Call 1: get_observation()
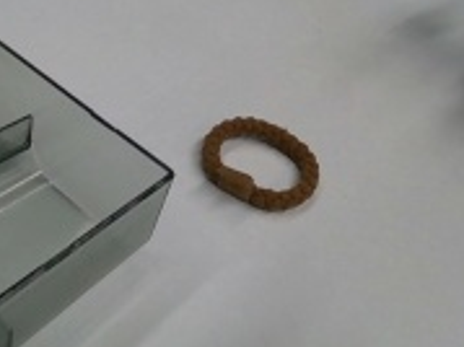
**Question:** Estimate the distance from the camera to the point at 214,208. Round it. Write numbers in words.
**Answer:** nine inches

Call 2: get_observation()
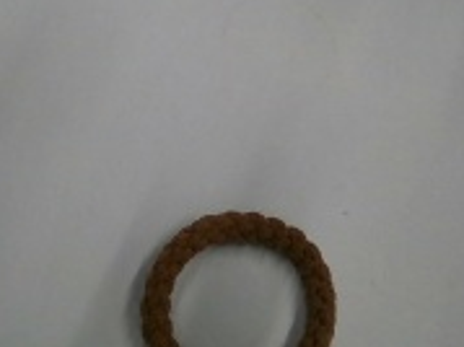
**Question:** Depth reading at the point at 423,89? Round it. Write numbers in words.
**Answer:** eight inches

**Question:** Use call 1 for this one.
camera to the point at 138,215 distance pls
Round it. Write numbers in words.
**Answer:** seven inches

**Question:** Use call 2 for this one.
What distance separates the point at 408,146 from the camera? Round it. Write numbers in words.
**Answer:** seven inches

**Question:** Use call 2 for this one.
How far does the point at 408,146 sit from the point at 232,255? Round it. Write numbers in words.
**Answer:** three inches

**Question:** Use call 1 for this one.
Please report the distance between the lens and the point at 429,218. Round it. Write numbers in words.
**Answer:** eleven inches

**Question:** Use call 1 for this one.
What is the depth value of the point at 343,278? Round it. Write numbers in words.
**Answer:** nine inches

